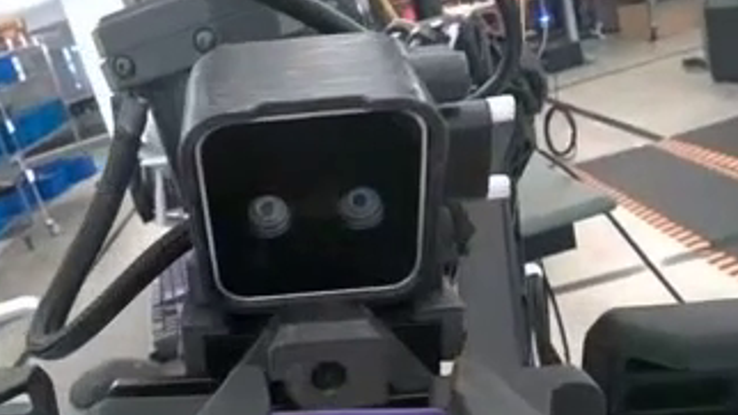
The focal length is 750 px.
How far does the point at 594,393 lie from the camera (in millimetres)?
120

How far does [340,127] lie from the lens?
12.6 centimetres

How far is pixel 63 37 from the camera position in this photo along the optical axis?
15.233ft

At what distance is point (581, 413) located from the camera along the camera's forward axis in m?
0.120

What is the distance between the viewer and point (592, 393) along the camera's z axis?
0.120 metres

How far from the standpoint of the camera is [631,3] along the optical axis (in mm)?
5255

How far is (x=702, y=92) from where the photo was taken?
4786 mm
